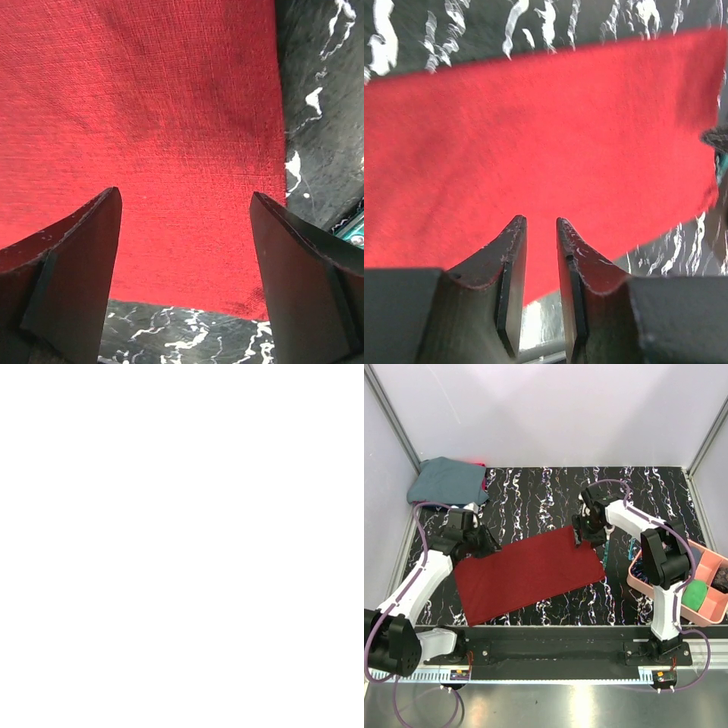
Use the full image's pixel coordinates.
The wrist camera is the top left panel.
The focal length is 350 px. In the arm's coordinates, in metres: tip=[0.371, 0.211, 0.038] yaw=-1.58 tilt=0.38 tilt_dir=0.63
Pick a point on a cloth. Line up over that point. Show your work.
Cloth: at (94, 88)
Spot straight below the gripper: (195, 162)
Offset right in the image ≈ -0.048 m
Offset up in the image ≈ 0.036 m
Image right, in the arm's axes = (cos(yaw), sin(yaw)) = (cos(-1.58), sin(-1.58)) = (-0.009, -1.000)
Image up, in the arm's axes = (-sin(yaw), cos(yaw)) = (1.000, -0.009)
Move = offset right × image right + offset up × image up = -0.048 × (-0.009, -1.000) + 0.036 × (1.000, -0.009) = (0.036, 0.048) m
Target = tip + move = (0.371, 0.211) + (0.036, 0.048) = (0.407, 0.259) m
Length of the move = √(0.036² + 0.048²) = 0.060 m
Already lined up (within 0.02 m)? 0.060 ≥ 0.02, so no
